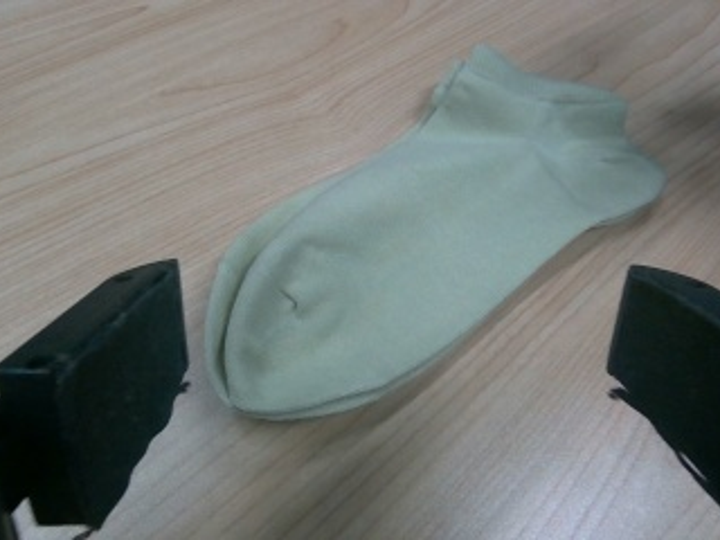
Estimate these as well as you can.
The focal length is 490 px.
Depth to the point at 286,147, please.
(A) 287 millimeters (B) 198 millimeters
(B)
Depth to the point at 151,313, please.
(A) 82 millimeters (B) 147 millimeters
(A)
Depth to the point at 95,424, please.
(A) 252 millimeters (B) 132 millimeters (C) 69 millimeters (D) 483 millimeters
(C)
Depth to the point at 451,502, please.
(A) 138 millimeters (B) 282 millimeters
(A)
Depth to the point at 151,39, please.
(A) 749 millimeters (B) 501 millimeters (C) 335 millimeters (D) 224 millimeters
(D)
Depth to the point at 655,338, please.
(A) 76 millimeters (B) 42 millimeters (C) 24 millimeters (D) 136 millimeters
(A)
